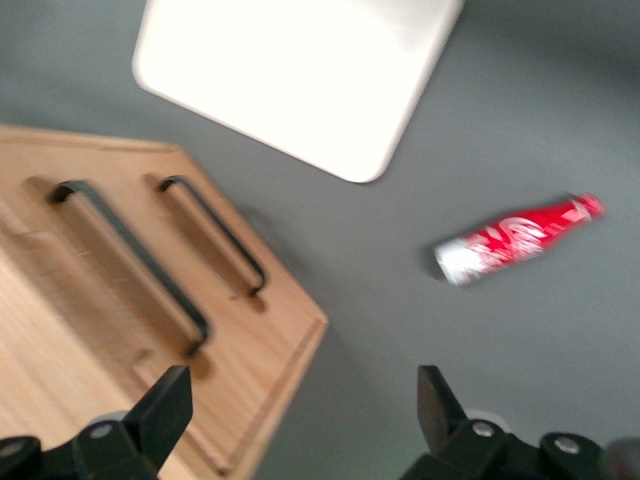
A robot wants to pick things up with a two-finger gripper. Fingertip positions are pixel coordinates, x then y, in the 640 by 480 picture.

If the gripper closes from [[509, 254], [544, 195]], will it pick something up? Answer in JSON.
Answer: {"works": false, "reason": "finger_hits_object"}

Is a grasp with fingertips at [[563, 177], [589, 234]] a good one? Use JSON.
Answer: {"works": false, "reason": "off_balance"}

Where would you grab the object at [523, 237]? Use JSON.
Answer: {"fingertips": [[505, 208], [524, 256]]}

